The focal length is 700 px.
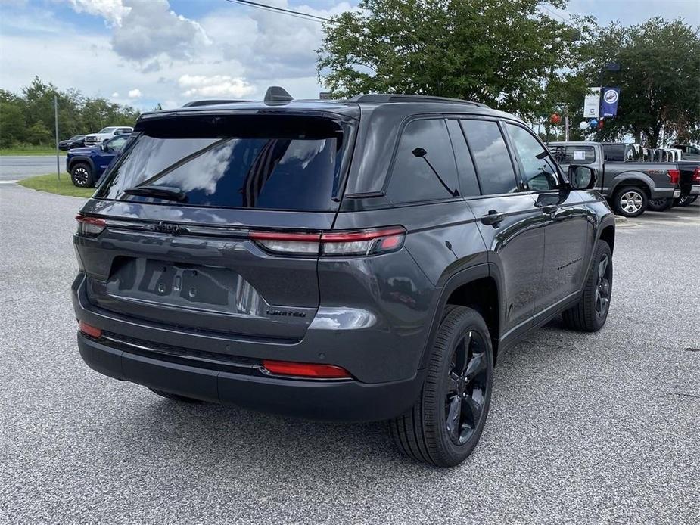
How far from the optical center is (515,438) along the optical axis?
379 centimetres

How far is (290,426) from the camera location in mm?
3932

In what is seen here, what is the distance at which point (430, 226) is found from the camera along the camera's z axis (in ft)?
10.4

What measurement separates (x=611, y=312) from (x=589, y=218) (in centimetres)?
169

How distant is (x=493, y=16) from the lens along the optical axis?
50.0 ft

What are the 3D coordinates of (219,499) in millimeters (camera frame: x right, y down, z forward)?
(-584, 1059, 3139)

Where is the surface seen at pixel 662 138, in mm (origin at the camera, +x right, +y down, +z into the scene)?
(16371, -6481, 36844)

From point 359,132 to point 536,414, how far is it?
2107 millimetres

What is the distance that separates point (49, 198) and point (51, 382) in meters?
15.6

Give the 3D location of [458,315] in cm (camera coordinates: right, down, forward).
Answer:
(52, 26, 338)

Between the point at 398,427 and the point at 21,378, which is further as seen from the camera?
the point at 21,378

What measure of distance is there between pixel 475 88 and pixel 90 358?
13.5 m

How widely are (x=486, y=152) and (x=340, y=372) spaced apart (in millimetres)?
1799

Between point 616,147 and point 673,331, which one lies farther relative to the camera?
point 616,147

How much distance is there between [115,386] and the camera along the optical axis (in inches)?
178

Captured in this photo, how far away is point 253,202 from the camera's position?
2961 mm

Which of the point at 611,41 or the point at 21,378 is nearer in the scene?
the point at 21,378

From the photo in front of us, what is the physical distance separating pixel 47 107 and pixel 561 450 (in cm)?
8292

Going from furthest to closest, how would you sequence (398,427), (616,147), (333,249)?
(616,147) > (398,427) > (333,249)

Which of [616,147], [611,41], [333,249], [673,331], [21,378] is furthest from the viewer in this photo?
[611,41]

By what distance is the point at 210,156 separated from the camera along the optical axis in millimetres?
3168

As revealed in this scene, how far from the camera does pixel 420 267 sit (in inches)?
120

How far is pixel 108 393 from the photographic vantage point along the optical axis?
14.5 ft
